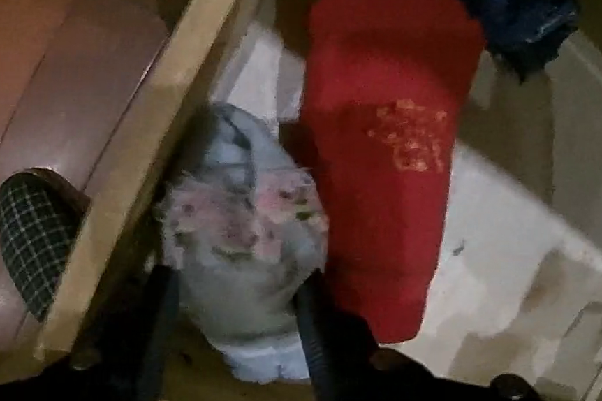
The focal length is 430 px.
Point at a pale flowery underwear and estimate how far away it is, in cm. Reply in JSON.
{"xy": [244, 240], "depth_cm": 10.8}
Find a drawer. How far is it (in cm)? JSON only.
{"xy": [216, 16], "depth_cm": 10.3}
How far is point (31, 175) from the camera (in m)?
0.42
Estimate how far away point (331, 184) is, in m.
0.14
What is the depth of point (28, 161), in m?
0.44
